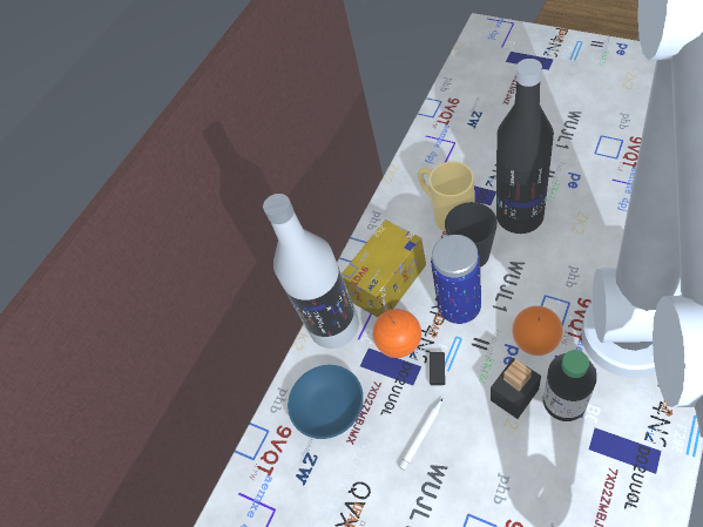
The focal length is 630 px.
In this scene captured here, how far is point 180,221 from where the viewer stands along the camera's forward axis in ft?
3.739

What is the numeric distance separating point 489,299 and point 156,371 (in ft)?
2.105

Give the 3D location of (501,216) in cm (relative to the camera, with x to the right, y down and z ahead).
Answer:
(23.4, -7.3, 97.1)

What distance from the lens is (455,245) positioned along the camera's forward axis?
0.817m

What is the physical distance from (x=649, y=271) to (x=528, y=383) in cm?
21.2

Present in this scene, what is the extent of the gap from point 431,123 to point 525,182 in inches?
12.36

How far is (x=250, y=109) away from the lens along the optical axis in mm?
1231

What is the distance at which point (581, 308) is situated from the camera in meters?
0.895

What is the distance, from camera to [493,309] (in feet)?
3.022

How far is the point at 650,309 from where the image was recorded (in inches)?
28.76

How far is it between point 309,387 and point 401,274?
20.8 centimetres

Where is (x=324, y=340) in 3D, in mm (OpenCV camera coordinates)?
(-38, 111, 918)

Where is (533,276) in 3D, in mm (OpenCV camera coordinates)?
(274, 20, 937)

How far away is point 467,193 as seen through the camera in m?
0.931

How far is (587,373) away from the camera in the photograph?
730 mm

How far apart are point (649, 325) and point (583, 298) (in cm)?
16.7

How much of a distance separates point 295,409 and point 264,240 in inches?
23.71

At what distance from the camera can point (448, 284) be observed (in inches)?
32.32
